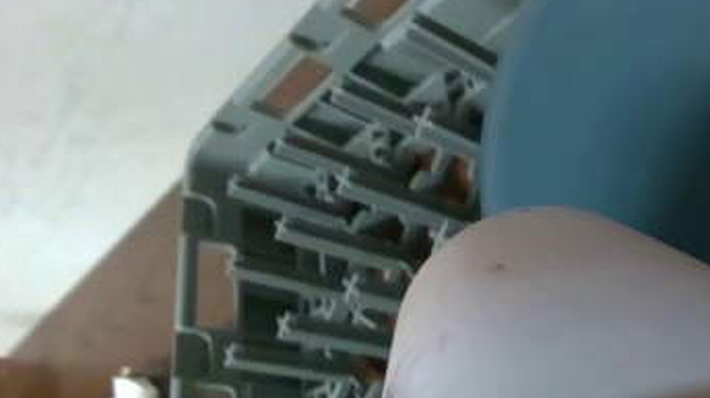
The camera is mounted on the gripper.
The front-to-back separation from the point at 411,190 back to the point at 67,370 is 54.6 cm.
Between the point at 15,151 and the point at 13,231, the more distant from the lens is the point at 13,231.
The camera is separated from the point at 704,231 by 16.7 cm.
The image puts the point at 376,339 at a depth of 35.5 cm.
